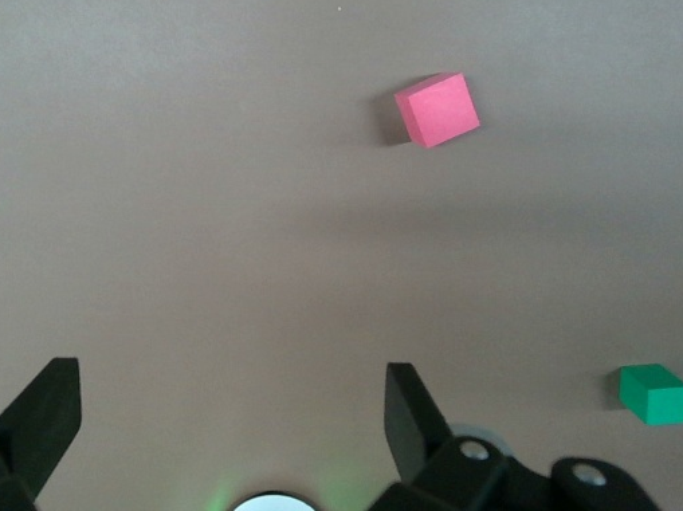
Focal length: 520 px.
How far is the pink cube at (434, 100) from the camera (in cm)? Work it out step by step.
Physical span ≈ 6.6 cm
Opposite edges: (426, 80), (449, 138)
Span in pixels = √((449 - 426)² + (138 - 80)²) = 62 px
Distance = focal length · physical span / span in pixels = 520 · 6.6 / 62 = 55.4 cm
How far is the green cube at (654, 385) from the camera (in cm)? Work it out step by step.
Physical span ≈ 7.3 cm
Opposite edges: (654, 364), (654, 424)
Span in pixels = 424 - 364 = 60 px
Distance = focal length · physical span / span in pixels = 520 · 7.3 / 60 = 63.3 cm
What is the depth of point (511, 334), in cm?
65.4
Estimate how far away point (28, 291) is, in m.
0.651
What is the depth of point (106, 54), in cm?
58.4
